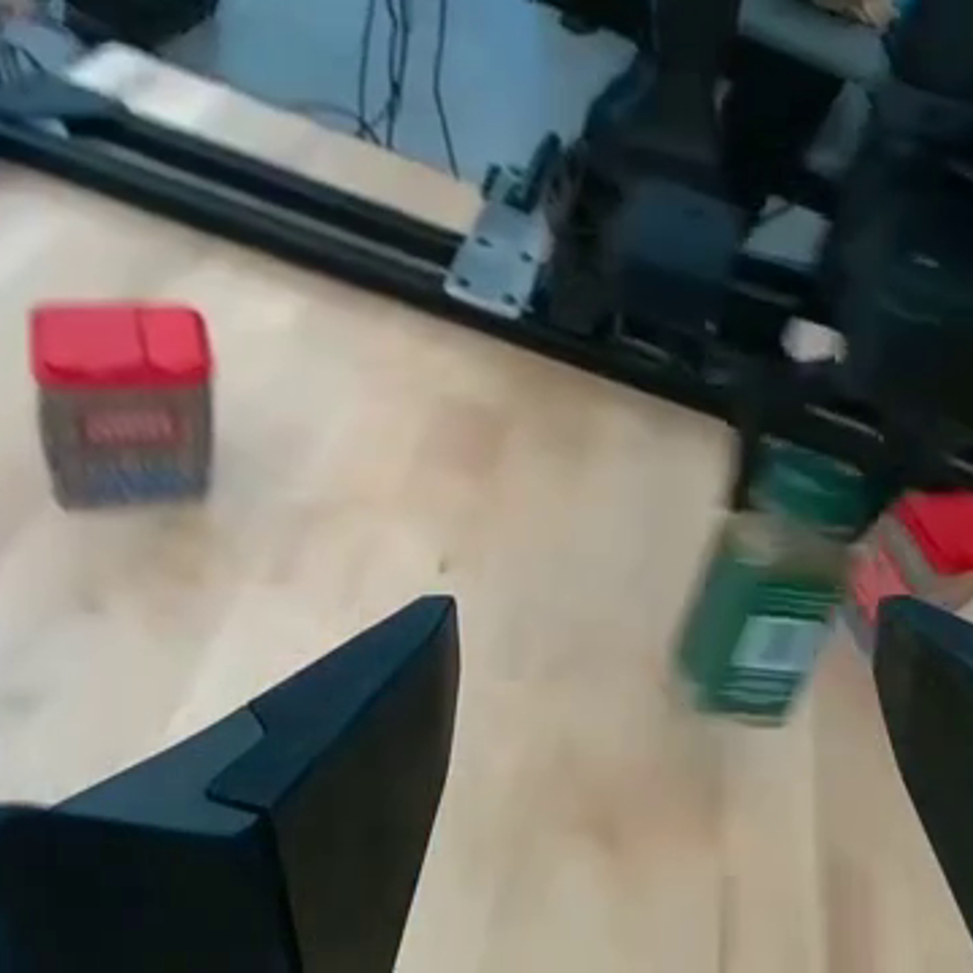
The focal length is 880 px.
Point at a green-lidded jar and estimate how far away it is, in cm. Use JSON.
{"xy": [777, 566], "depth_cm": 31.4}
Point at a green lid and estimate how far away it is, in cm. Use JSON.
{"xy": [812, 487], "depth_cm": 31.0}
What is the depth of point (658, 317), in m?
0.283
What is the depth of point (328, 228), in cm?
56.4
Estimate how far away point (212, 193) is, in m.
0.548
